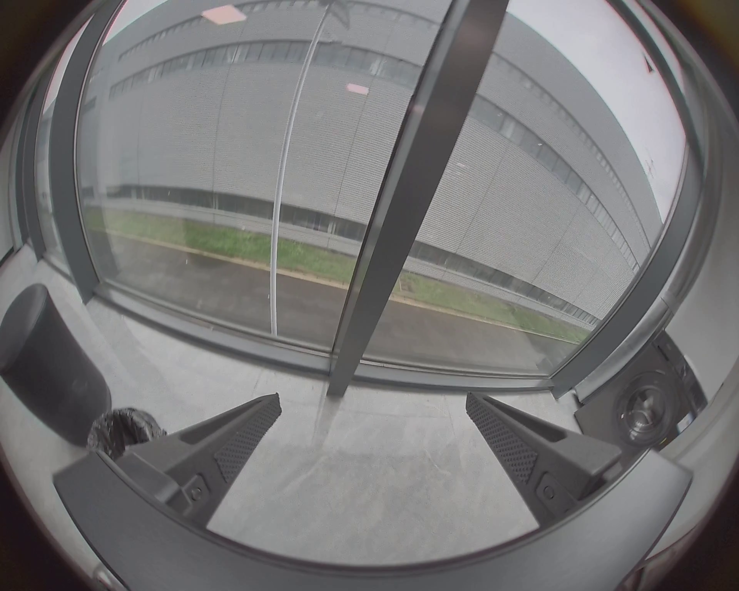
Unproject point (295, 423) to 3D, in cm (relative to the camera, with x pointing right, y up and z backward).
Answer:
(-24.5, -42.7, -58.0)

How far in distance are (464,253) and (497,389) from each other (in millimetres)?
817

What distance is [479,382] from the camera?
0.873 metres

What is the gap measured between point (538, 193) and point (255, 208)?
78.4 centimetres

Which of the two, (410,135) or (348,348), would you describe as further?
(348,348)

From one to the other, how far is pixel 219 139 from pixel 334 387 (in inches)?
32.53

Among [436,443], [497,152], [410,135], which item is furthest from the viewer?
[436,443]

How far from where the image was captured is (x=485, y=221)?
484 mm

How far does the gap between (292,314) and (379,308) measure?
0.386 meters

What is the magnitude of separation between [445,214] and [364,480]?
81.8 centimetres

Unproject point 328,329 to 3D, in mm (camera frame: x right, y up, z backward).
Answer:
(-151, -122, -730)

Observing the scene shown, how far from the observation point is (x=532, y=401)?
914 millimetres

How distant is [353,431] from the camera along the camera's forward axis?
0.617 meters

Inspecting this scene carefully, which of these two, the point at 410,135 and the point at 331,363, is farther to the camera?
the point at 331,363

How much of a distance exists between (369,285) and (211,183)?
0.517m

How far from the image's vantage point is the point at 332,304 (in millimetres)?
659

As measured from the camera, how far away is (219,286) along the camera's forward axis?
610mm

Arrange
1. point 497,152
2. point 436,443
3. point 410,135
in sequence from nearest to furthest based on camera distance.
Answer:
point 410,135, point 497,152, point 436,443

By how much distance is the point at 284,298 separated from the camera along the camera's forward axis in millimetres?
645

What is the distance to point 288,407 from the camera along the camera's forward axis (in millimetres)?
614

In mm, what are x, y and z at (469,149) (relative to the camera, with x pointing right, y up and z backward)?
(239, 348, -374)

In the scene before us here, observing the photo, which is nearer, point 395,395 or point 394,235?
point 394,235

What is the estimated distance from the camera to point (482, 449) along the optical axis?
0.644 m
